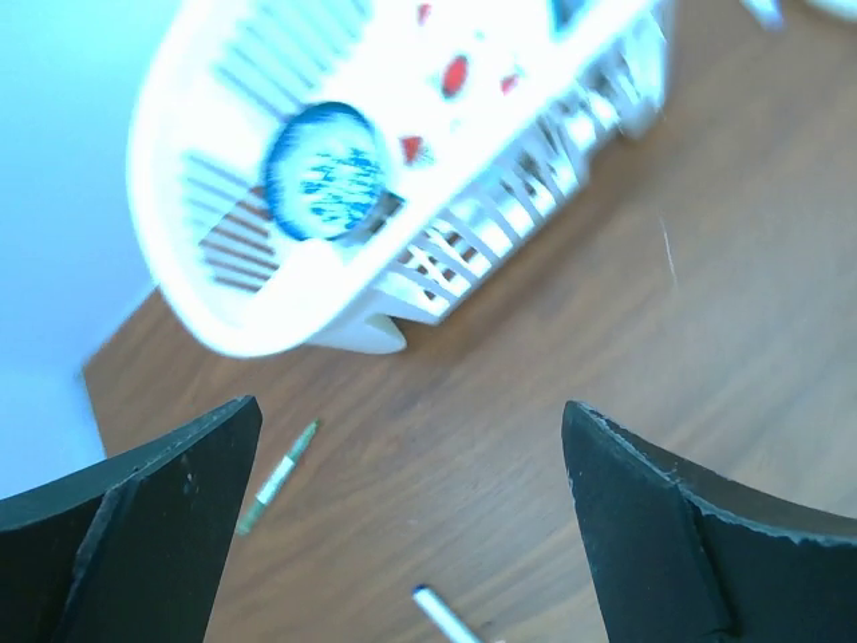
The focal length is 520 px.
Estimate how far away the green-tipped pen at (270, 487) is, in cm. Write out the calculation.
Real size ≈ 12.9 cm
Opposite edges: (237, 533), (318, 423)
Size in the image = √((318 - 237)² + (533 - 423)²) = 137 px
Depth = focal length · real size / size in the image = 520 · 12.9 / 137 = 49.0 cm
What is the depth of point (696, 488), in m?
0.085
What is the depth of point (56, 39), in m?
0.398
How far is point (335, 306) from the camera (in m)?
0.295
